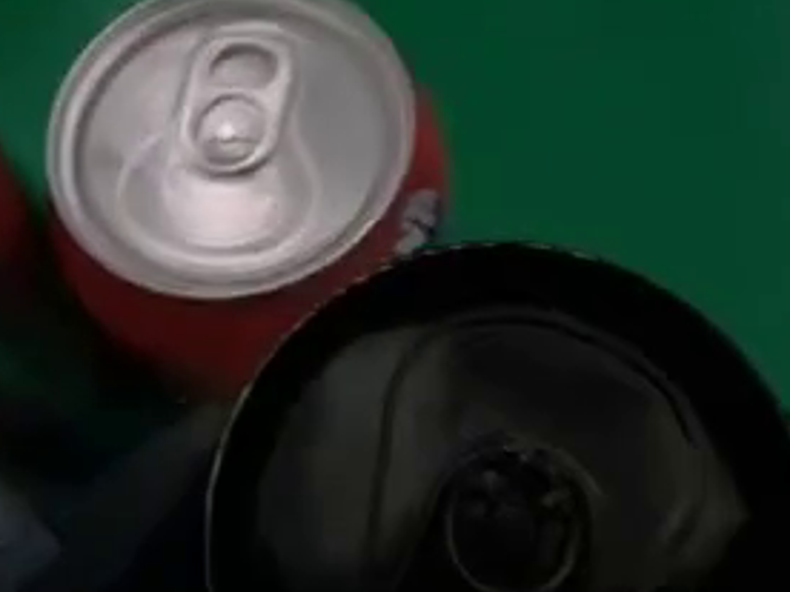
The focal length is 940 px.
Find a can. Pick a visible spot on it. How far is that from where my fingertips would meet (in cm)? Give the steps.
Where the fingertips would meet: pixel (468, 444), depth ~ 10.9 cm
Can: pixel (244, 147), depth ~ 13.8 cm
Ahead = object depth - fingertip depth = 13.8 - 10.9 = 2.9 cm
Right of the fingertips ~ -3.0 cm
Down from the fingertips ~ -3.9 cm
Distance = sqrt(ahead**2 + right**2 + down**2) = sqrt(2.9**2 + (-3.0)**2 + (-3.9)**2) = 5.7 cm
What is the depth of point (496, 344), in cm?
9.0
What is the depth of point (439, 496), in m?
0.085
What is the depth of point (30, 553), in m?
0.071
